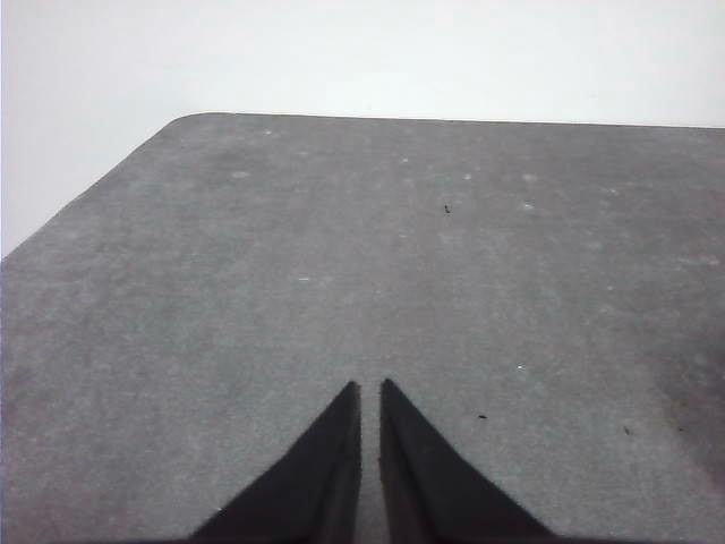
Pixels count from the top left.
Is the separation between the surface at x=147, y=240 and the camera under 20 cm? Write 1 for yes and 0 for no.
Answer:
0
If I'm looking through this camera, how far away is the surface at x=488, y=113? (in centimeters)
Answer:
70.0
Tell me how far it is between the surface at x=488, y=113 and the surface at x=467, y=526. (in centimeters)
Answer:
69.5
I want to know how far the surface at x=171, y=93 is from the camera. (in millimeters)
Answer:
690
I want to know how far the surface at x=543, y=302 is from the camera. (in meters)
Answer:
0.357
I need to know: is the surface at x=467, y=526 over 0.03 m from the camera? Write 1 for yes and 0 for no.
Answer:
1
